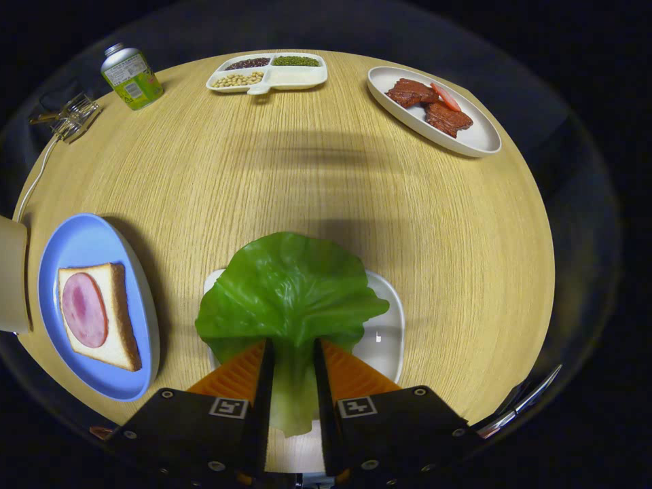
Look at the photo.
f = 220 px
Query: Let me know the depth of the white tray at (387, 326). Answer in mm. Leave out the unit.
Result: 157
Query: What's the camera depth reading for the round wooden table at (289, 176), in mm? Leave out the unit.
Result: 184
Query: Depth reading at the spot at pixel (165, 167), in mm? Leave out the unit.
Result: 171
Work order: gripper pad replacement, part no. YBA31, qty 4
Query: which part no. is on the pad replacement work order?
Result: YBA31
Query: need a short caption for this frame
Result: A robot gripper holds a green lettuce leaf over a white dish on a wooden table set with food.
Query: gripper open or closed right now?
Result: It's closed on the stem of a leaf, with the jaws held apart by it.
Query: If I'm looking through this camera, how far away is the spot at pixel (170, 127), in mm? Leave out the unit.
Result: 183
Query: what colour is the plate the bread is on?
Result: Blue
